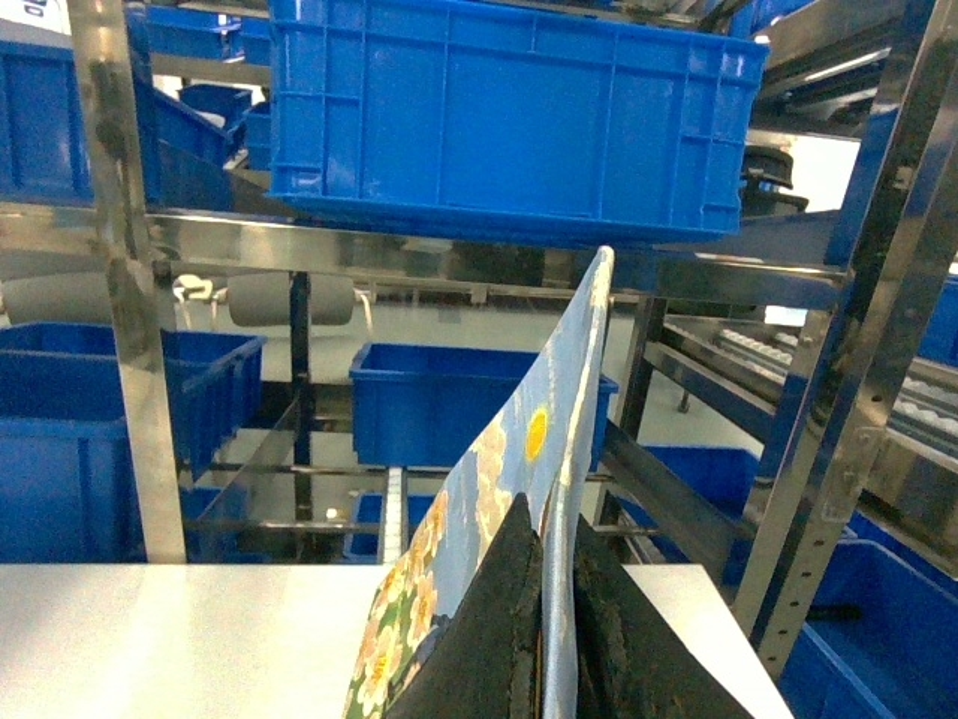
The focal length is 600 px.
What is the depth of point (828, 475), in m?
0.69
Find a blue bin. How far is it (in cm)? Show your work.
Pixel: (554, 128)
Edge pixels: (275, 103), (743, 143)
Size in pixels = sqrt((743 - 275)^2 + (143 - 103)^2) = 470 px
Physical size: about 39.4 cm
Distance from the camera = focal length * physical size / size in pixels = 600 * 39.4 / 470 = 50.3 cm
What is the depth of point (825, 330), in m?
0.60
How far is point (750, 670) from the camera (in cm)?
55.7
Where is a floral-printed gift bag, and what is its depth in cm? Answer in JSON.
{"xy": [533, 450], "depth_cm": 12.0}
